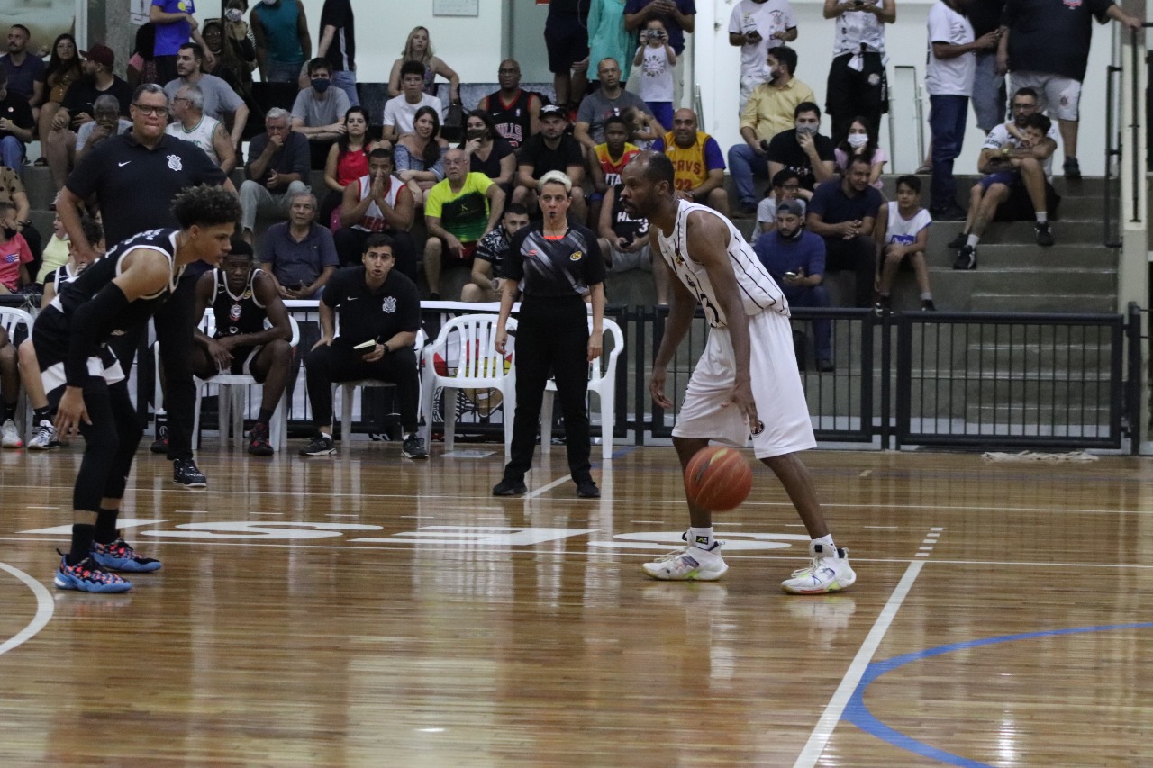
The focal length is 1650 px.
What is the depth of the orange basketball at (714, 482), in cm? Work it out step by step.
Opposite edges: (684, 478), (752, 478)
Actual span ≈ 28.9 cm
Span in pixels = 752 − 684 = 68 px
Depth = focal length × actual span ÷ span in pixels = 1650 × 28.9 ÷ 68 = 701.2 cm
